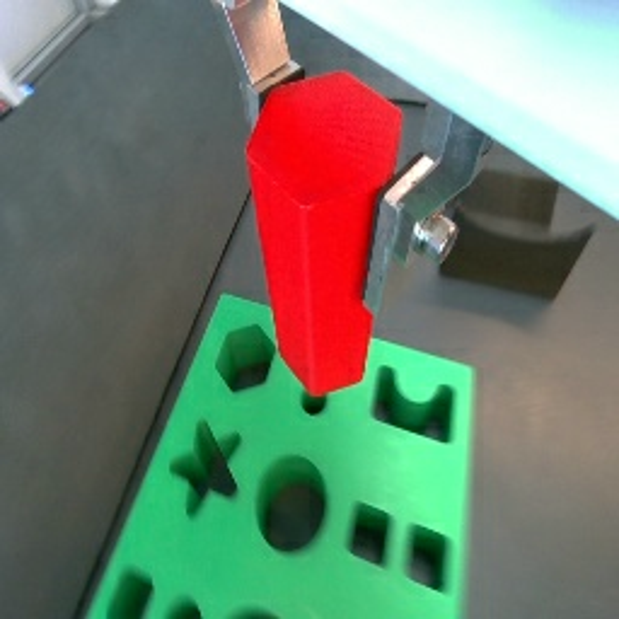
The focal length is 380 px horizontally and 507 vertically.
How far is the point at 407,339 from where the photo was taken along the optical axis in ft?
1.227

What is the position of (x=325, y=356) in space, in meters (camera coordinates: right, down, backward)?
(0.010, 0.014, -0.164)

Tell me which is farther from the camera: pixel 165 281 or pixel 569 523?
pixel 165 281

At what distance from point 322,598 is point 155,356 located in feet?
0.723

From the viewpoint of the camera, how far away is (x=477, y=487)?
307 mm

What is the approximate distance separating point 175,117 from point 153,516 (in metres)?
0.312

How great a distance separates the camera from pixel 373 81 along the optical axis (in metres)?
0.564

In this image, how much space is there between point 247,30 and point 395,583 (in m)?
0.243

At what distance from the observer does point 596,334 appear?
0.360 metres

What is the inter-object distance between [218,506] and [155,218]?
226 millimetres

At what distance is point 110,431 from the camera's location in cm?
31.8

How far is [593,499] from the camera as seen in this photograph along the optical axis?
11.70 inches

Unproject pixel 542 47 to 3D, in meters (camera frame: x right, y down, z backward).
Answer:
(0.043, -0.036, -0.067)

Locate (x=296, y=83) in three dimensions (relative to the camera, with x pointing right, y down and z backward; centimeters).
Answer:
(-0.2, -5.9, -12.9)

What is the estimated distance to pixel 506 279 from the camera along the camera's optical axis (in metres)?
0.385

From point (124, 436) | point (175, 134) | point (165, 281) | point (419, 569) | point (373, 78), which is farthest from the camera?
point (373, 78)

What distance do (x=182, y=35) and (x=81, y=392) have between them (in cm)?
32.9

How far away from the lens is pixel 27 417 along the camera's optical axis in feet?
0.921

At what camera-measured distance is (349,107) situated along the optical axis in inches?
4.81

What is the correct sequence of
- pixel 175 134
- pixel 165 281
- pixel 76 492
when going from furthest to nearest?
pixel 175 134, pixel 165 281, pixel 76 492

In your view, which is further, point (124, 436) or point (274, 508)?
point (124, 436)

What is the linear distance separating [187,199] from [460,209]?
0.923ft
